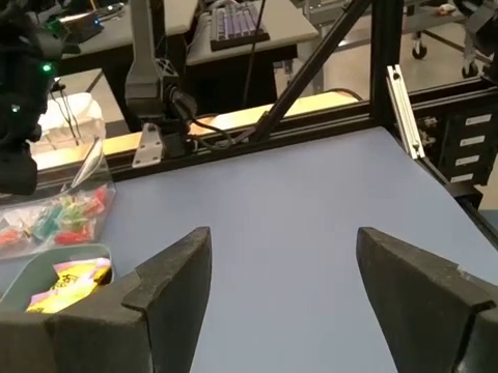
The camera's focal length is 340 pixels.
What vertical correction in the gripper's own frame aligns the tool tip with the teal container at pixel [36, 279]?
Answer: 170 mm down
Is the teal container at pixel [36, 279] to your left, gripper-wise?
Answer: yes
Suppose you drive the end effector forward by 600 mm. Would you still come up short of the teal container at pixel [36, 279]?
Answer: no
